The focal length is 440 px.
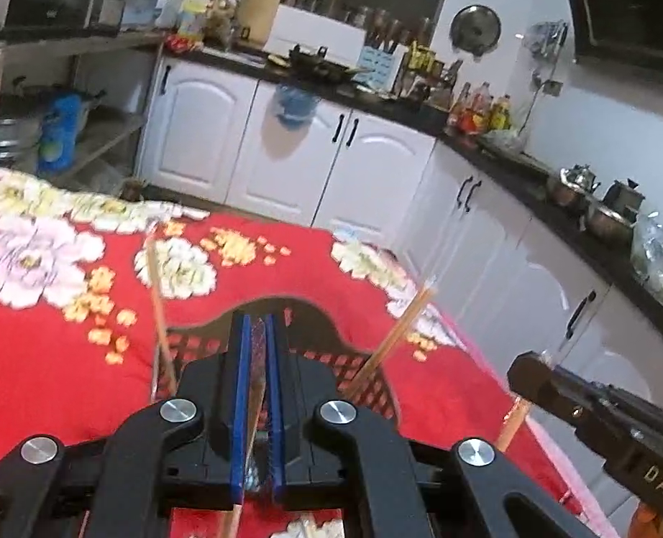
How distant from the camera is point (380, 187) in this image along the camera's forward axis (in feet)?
6.456

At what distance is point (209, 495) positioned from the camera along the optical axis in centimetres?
6.5

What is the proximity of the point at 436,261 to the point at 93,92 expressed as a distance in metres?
1.582

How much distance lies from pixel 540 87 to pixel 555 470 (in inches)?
82.22

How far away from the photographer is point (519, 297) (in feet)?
3.877

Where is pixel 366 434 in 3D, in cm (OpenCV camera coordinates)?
(0.7, 3.0, 7.8)

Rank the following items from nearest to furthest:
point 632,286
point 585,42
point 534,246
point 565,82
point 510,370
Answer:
point 510,370, point 632,286, point 534,246, point 585,42, point 565,82

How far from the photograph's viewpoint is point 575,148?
5.603 ft

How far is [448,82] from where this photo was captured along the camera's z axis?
219.5 centimetres

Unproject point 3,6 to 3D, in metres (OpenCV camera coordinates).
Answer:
(-0.535, -0.436, 0.492)

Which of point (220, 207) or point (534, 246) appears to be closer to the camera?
point (534, 246)

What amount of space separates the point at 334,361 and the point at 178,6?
2.163 metres

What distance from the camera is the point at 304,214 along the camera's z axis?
200.3cm

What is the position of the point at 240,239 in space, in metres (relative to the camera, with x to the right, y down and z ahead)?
(-0.136, -0.044, 0.655)

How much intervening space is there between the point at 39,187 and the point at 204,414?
634 millimetres

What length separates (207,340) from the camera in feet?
1.017

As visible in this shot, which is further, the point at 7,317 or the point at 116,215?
the point at 116,215

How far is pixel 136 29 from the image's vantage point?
4.385ft

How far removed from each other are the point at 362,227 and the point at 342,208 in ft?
0.459

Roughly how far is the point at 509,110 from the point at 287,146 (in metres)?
1.266

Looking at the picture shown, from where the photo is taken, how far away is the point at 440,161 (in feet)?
5.994

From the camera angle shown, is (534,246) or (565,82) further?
(565,82)

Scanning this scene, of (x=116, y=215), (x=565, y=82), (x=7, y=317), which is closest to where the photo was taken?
(x=7, y=317)
